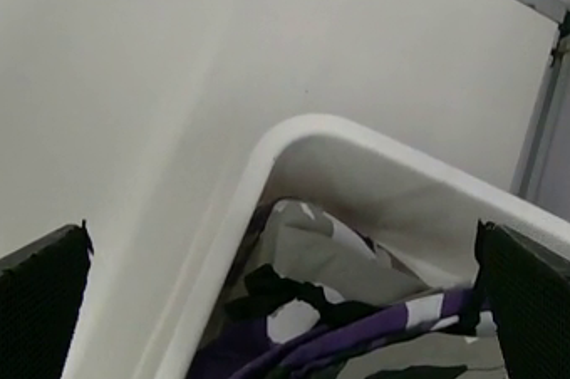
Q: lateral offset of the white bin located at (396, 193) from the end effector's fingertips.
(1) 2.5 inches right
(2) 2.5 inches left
1
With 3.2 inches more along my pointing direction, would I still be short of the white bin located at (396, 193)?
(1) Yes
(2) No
1
